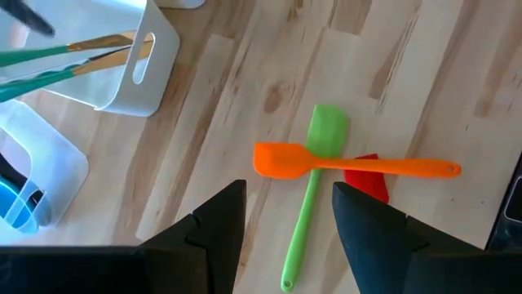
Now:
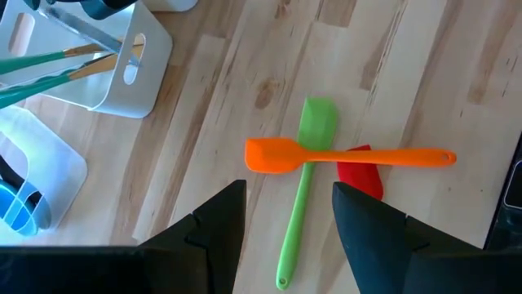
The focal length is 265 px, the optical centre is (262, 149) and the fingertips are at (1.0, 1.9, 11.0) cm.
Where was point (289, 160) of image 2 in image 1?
[297, 166]
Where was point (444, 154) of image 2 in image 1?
[449, 166]
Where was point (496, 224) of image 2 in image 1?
[495, 234]
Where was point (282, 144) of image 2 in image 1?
[291, 149]
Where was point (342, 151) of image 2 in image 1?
[350, 159]
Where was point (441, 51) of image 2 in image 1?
[451, 64]
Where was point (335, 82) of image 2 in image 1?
[346, 90]
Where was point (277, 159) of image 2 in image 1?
[285, 164]
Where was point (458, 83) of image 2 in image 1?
[466, 97]
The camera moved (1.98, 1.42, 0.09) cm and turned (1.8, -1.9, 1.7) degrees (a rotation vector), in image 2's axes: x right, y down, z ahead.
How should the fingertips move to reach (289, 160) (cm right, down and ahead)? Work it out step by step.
In image 1: (297, 166)
Lens distortion: small
With the camera's turn undone = (297, 166) rotated by (-1.8, 1.9, -1.7) degrees = (307, 173)
Disparity in x = 307 - 289 = 18 px
Pixels from centre = 307 - 262 = 45 px
Depth = (focal length · move right - pixels from centre · move ahead) / disparity = (265 · 1.98 - 45 · 0.09) / 18 = (524.7 - 4.05) / 18 = 520.65 / 18 = 28.9 cm
Right of the camera = (x - centre x) · depth / focal length = (289 - 262) · 28.9 / 265 = 2.9 cm
Down from the camera = (y - centre y) · depth / focal length = (160 - 149) · 28.9 / 265 = 1.2 cm
From the fingertips = (right, down, depth) - fingertips = (2.9, 1.2, 28.9) - (1.0, 1.9, 11.0) = (1.9, -0.7, 17.9) cm
Would closing now pinch that exact spot? no
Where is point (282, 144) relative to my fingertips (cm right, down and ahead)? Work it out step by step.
In image 1: (291, 149)
Lens distortion: small
With the camera's turn undone = (291, 149) rotated by (-1.8, 1.9, -1.7) degrees = (300, 156)
Disparity in x = 300 - 282 = 18 px
Pixels from centre = 300 - 262 = 38 px
Depth = (focal length · move right - pixels from centre · move ahead) / disparity = (265 · 1.98 - 38 · 0.09) / 18 = (524.7 - 3.42) / 18 = 521.28 / 18 = 29.0 cm
Right of the camera = (x - centre x) · depth / focal length = (282 - 262) · 29.0 / 265 = 2.2 cm
Down from the camera = (y - centre y) · depth / focal length = (144 - 149) · 29.0 / 265 = -0.5 cm
From the fingertips = (right, down, depth) - fingertips = (2.2, -0.5, 29.0) - (1.0, 1.9, 11.0) = (1.2, -2.4, 18.0) cm
Would closing now pinch that exact spot? no
